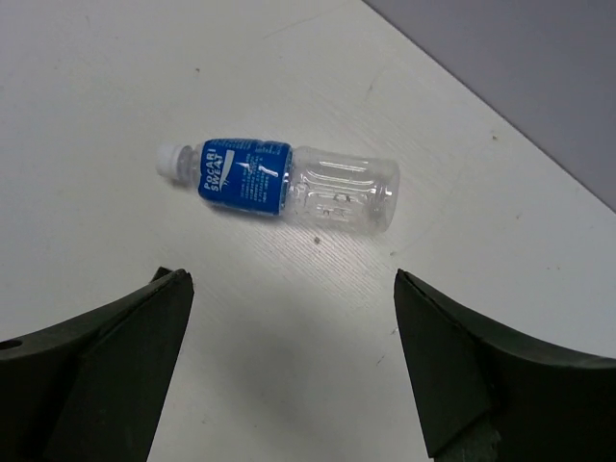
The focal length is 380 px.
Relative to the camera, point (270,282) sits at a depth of 35.8 centimeters.
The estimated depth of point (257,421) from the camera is 34.7 centimeters.
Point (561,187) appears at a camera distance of 37.1 centimeters.
